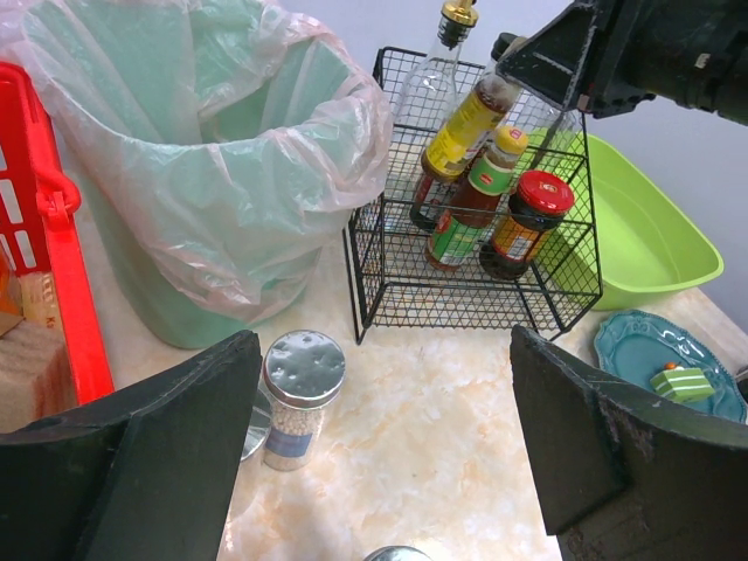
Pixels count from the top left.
- Between the claim that the silver-lidded jar located at <305, 362> is further left than the red-lidded jar located at <541, 201> and the claim that the red-lidded jar located at <541, 201> is further left than the silver-lidded jar located at <305, 362>, which is mistaken, the first claim or the second claim?
- the second claim
- Applying a synthetic depth-of-field filter focused right near the lens, which would lose less detail, the silver-lidded jar located at <305, 362> or the red-lidded jar located at <541, 201>?
- the silver-lidded jar
- If a grayscale depth render shows close things white and distant things black, which would be whiter, the silver-lidded jar located at <305, 362> or the small bottle located at <461, 227>?
- the silver-lidded jar
- With y measured downward from the top of the image, whose center has the lower y number, the silver-lidded jar located at <305, 362> or the small bottle located at <461, 227>?
- the small bottle
- Reading the photo row by row from the bottom, which of the silver-lidded jar located at <305, 362> or the small bottle located at <461, 227> would you reach first?
- the silver-lidded jar
